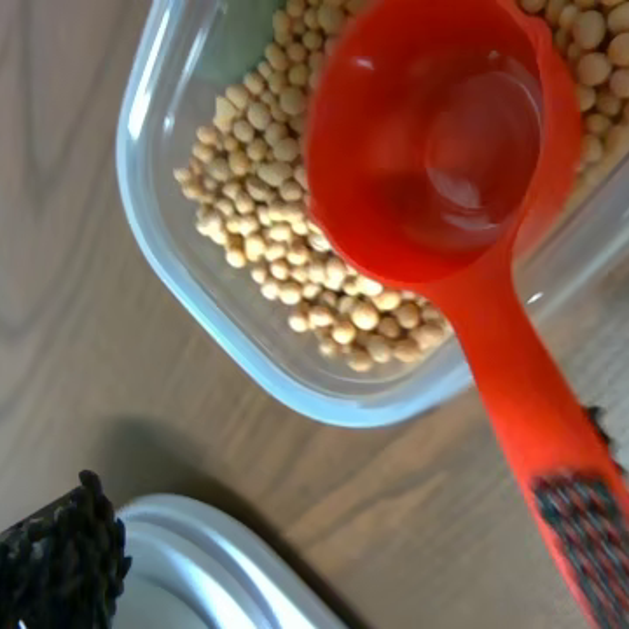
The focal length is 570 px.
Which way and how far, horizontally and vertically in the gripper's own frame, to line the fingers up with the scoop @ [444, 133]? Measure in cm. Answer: right by 1.6 centimeters / up by 5.3 centimeters
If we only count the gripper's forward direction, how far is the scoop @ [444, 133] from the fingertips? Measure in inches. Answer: about 3.0 inches
